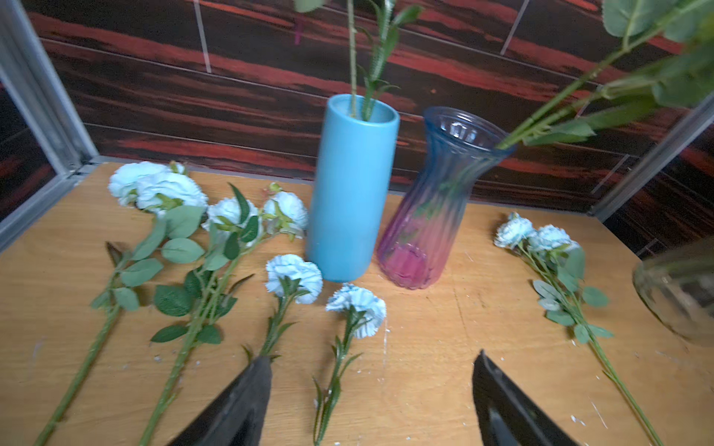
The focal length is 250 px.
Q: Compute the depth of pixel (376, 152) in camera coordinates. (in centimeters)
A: 23.8 centimeters
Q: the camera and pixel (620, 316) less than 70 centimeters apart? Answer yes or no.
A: Yes
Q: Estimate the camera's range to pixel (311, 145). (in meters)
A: 0.465 meters
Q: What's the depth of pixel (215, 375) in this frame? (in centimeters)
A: 24.7 centimeters
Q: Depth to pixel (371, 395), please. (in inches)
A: 10.5 inches
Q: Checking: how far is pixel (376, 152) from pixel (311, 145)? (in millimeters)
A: 264 millimeters
